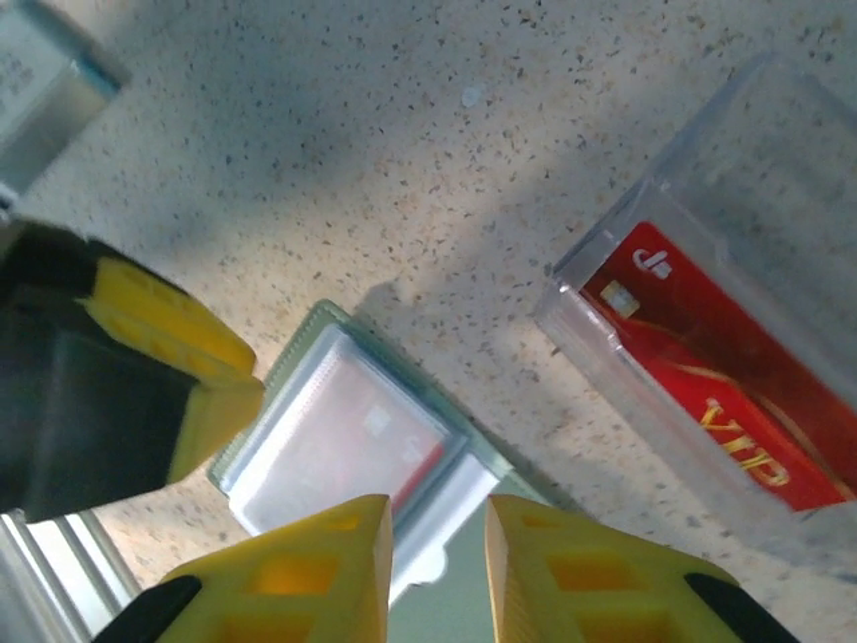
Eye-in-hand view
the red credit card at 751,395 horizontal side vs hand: Right.
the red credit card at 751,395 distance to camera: 134 mm.
